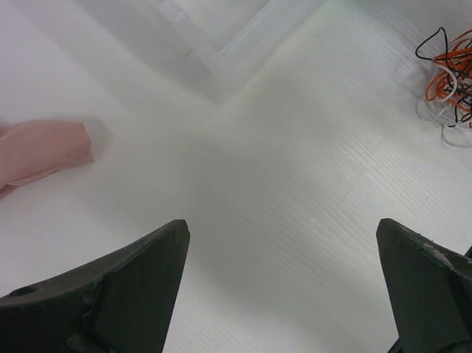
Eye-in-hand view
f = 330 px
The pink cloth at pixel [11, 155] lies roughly 186 millimetres from the fingertips.
